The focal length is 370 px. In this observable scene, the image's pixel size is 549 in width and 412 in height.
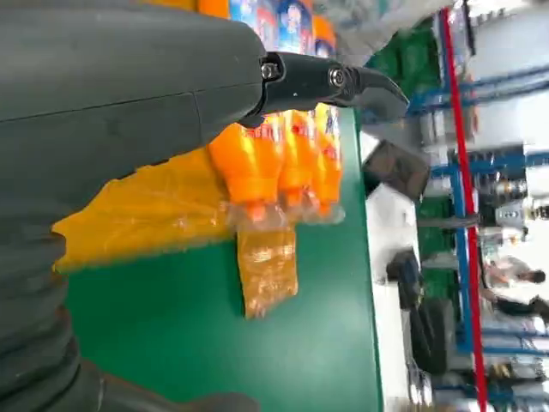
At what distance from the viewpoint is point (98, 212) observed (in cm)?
30.6

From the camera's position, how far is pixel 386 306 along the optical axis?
2.799 ft

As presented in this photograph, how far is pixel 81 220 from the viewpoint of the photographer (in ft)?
0.965

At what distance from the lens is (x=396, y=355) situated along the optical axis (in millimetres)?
850

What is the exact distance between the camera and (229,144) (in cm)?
38.8

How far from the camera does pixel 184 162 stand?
0.387 meters

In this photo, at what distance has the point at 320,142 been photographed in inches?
20.84

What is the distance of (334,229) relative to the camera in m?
0.713
